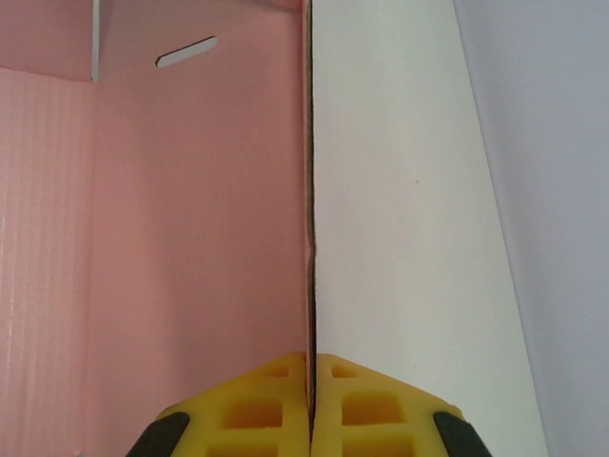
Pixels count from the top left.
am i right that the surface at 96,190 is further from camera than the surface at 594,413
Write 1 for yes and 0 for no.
0

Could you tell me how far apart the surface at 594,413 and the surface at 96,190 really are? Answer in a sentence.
I'd say 58.7 centimeters.

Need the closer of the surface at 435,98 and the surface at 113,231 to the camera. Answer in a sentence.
The surface at 113,231 is nearer.

